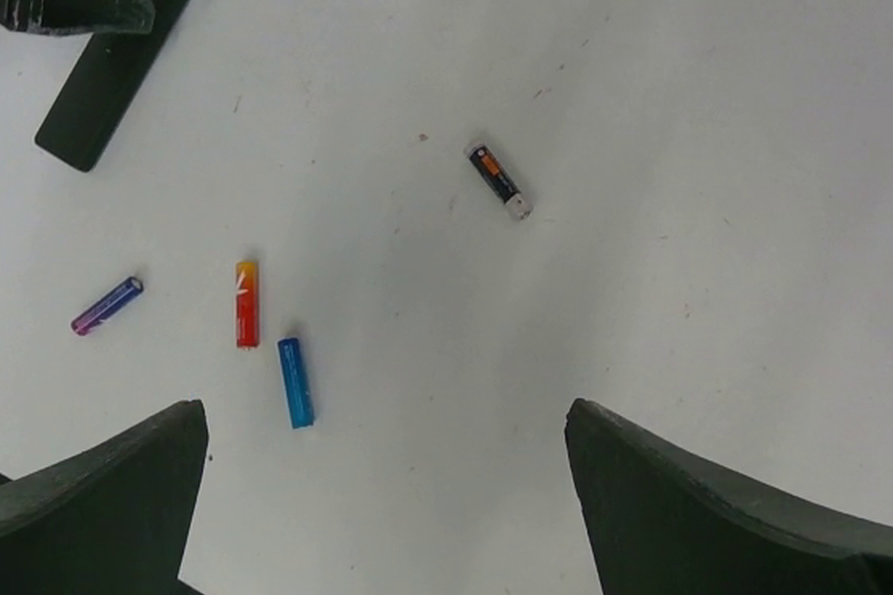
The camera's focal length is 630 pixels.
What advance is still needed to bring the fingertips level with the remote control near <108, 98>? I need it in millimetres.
Approx. 239 millimetres.
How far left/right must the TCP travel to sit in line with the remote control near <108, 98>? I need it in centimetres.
Left by 15.4 centimetres.
